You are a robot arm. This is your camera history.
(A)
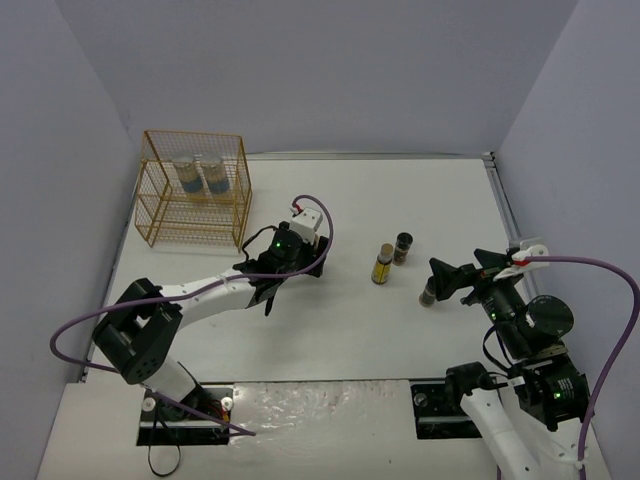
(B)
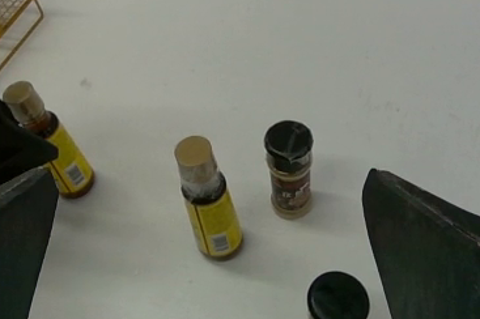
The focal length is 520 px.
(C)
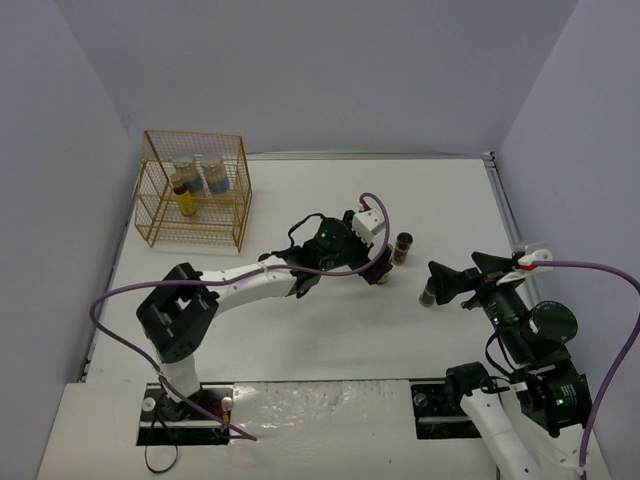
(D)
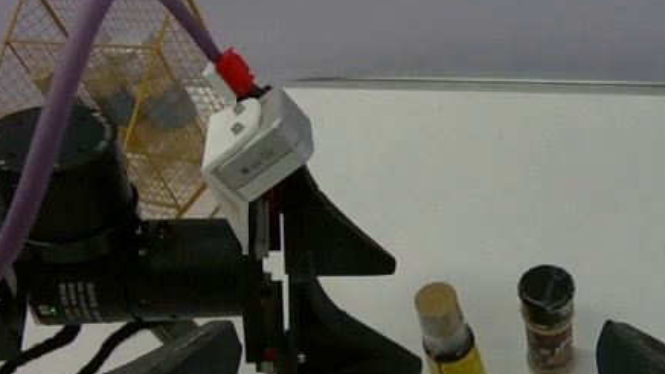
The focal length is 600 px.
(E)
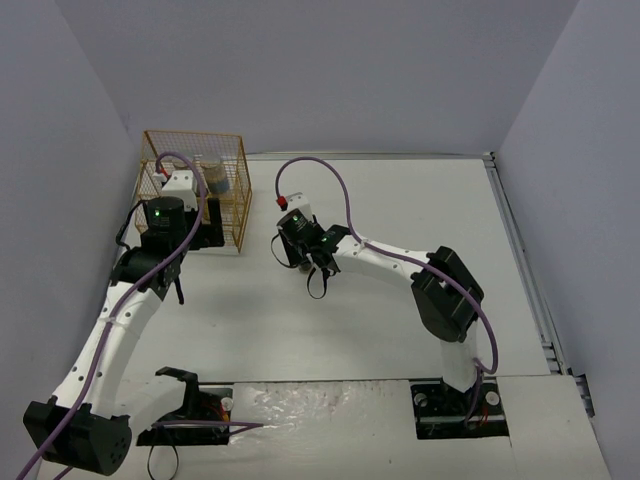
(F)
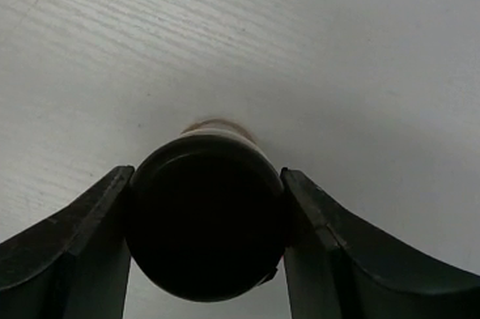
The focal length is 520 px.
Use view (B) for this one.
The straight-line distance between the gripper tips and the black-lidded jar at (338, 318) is 9.2 inches.
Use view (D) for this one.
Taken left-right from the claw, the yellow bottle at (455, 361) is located 1.1 inches right.
